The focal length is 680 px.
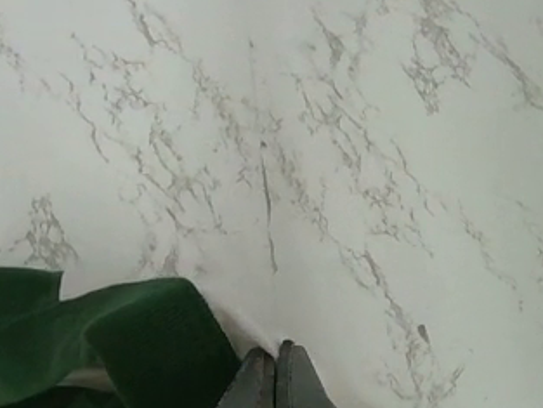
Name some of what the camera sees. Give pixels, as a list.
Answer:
- dark green sleeve [66, 363]

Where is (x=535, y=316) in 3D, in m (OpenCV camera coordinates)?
(0.209, 0.089, 0.527)

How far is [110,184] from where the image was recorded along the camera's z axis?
1.509ft

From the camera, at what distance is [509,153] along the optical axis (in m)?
0.576

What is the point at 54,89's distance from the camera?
47.3 cm

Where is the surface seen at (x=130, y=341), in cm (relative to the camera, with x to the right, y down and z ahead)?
(-3.4, 3.4, 16.4)

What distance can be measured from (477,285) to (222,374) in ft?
1.299

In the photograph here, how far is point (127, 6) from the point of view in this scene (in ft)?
1.684

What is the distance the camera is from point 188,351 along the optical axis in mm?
165

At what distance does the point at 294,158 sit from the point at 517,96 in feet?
0.746

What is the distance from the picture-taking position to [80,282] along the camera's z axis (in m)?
0.431

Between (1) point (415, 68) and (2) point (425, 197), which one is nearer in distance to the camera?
(2) point (425, 197)

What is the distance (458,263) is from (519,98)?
0.175 m

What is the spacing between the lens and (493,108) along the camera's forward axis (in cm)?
58.9

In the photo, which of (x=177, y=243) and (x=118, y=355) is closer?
(x=118, y=355)

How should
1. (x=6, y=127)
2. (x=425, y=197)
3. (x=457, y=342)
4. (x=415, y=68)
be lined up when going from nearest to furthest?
(x=6, y=127)
(x=457, y=342)
(x=425, y=197)
(x=415, y=68)

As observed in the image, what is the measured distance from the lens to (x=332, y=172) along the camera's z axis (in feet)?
1.692
